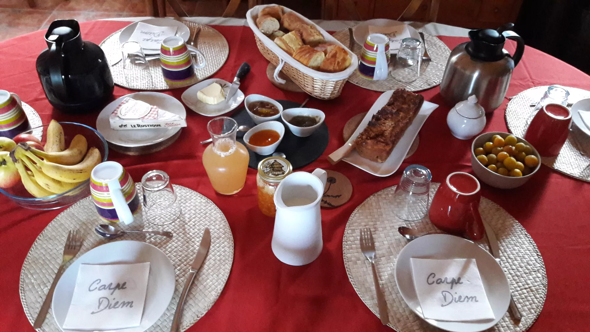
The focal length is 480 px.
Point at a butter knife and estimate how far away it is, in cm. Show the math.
Position in the image: (496, 256)
Edge pixels: (484, 221), (517, 323)
Apparent span = sqrt((517 - 484)^2 + (323 - 221)^2) = 107 px
Actual span: about 19.4 cm
Distance = focal length * actual span / apparent span = 480 * 19.4 / 107 = 87.0 cm
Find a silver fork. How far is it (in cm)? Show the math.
Position in the image: (370, 257)
Edge pixels: (364, 227), (386, 324)
Apparent span = sqrt((386 - 364)^2 + (324 - 227)^2) = 99 px
Actual span: about 17.9 cm
Distance = focal length * actual span / apparent span = 480 * 17.9 / 99 = 86.8 cm
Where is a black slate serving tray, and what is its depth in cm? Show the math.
Position in the image: (289, 141)
Edge pixels: (231, 116), (324, 149)
Apparent span = sqrt((324 - 231)^2 + (149 - 116)^2) = 99 px
Actual span: about 22.5 cm
Distance = focal length * actual span / apparent span = 480 * 22.5 / 99 = 109.1 cm
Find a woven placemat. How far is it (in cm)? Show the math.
Position in the image: (157, 81)
Edge pixels: (111, 69), (228, 50)
Apparent span = sqrt((228 - 111)^2 + (69 - 50)^2) = 119 px
Actual span: about 33.2 cm
Distance = focal length * actual span / apparent span = 480 * 33.2 / 119 = 133.9 cm
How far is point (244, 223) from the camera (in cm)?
92.9
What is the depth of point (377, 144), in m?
1.039
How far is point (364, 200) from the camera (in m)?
0.969
